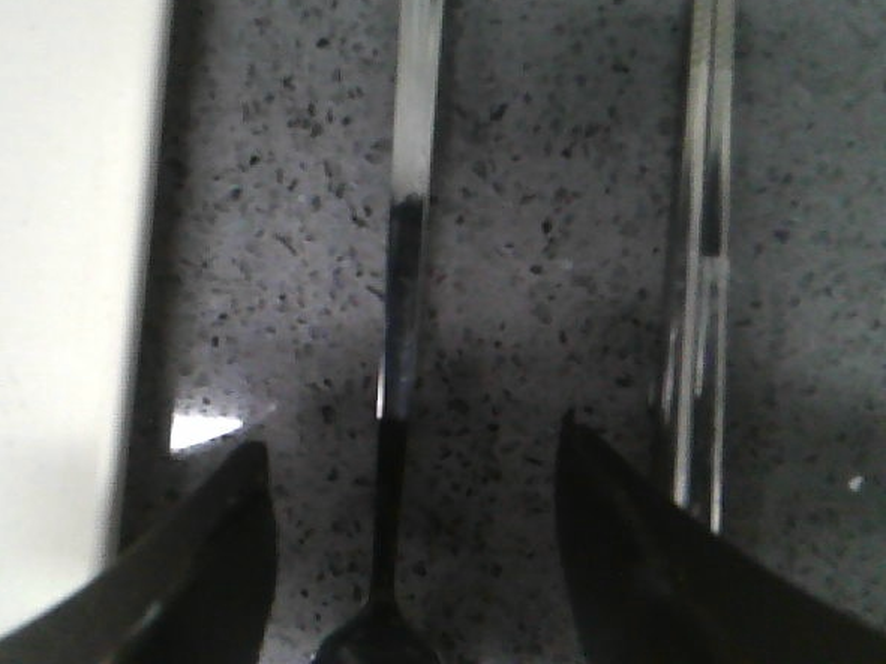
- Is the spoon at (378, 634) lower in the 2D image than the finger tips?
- yes
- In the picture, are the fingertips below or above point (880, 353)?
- below
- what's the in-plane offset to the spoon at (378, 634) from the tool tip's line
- 0.7 centimeters left and 3.0 centimeters down
